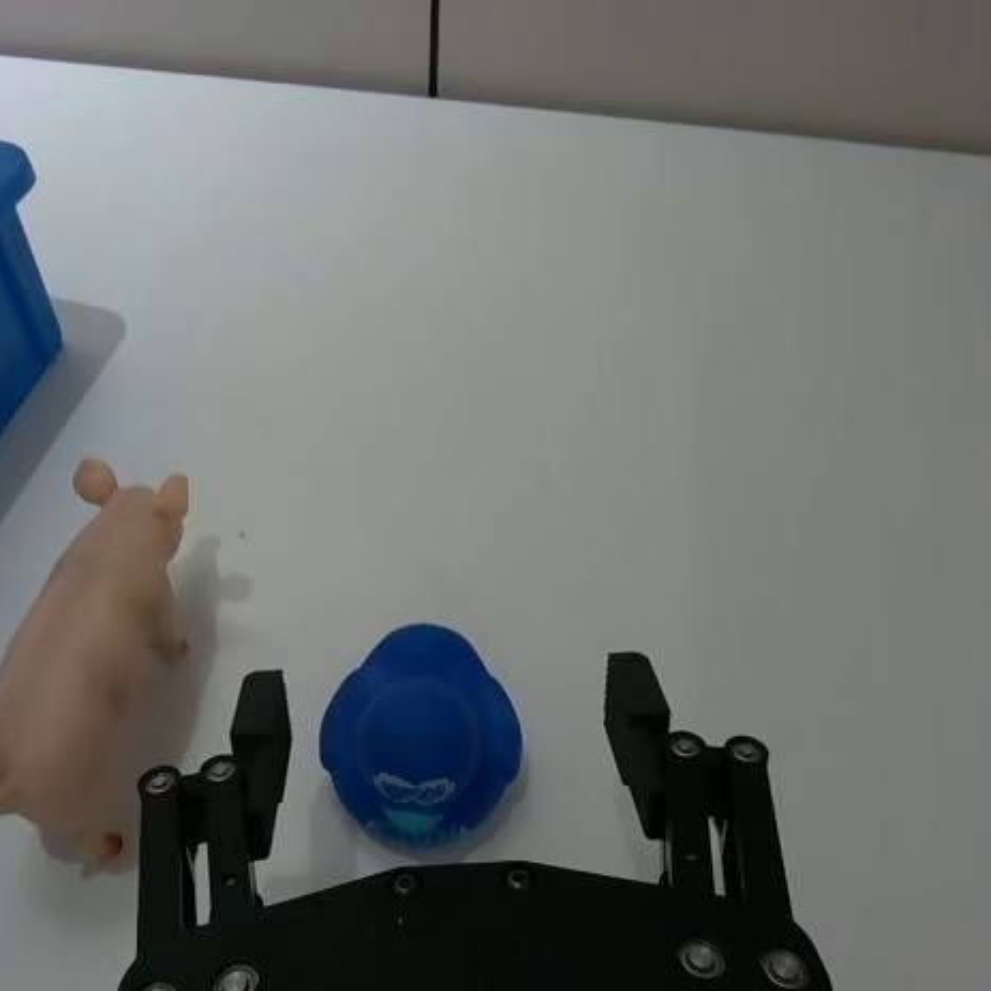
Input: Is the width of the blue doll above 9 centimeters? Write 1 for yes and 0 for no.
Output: 0
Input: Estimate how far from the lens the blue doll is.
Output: 18.6 centimeters
